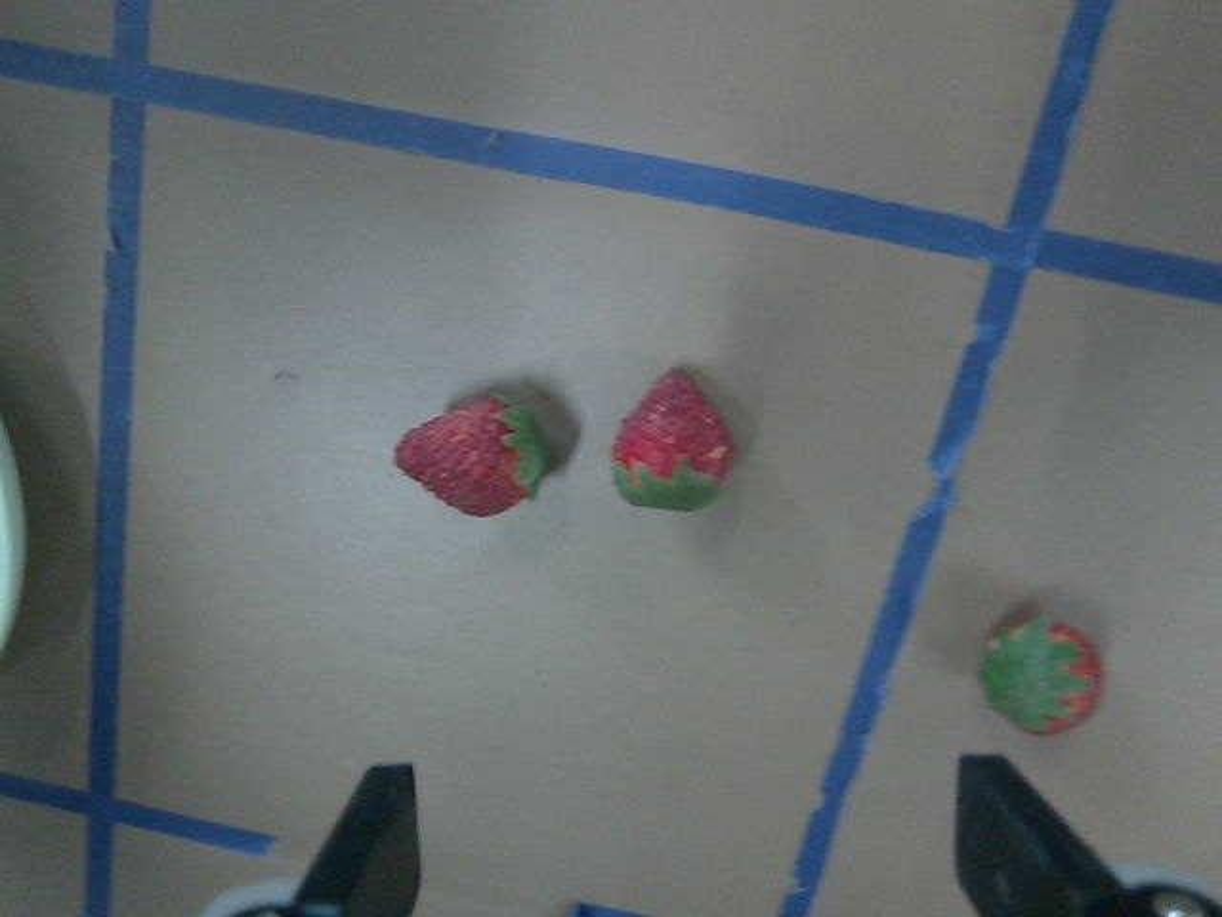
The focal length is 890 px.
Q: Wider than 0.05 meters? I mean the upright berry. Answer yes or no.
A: No.
